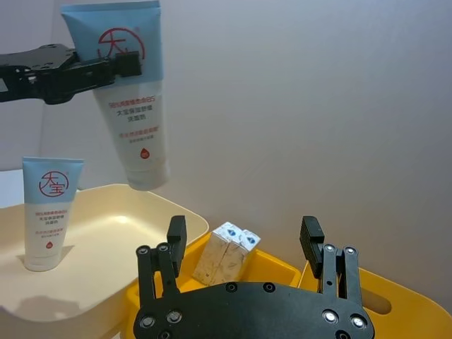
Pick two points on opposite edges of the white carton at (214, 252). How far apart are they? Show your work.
Physical span ≈ 11.3 cm
Edges: (197, 279), (234, 224)
Span in pixels = √((234 − 197)² + (279 − 224)²) = 66 px
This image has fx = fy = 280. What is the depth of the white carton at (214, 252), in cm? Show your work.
Distance = focal length × physical span ÷ span in pixels = 280 × 11.3 ÷ 66 = 47.9 cm
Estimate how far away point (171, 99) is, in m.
0.566
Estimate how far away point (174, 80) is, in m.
0.557
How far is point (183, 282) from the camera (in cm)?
46.6
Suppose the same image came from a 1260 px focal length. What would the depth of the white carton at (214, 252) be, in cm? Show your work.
Distance = focal length × physical span ÷ span in pixels = 1260 × 11.3 ÷ 66 = 215.7 cm
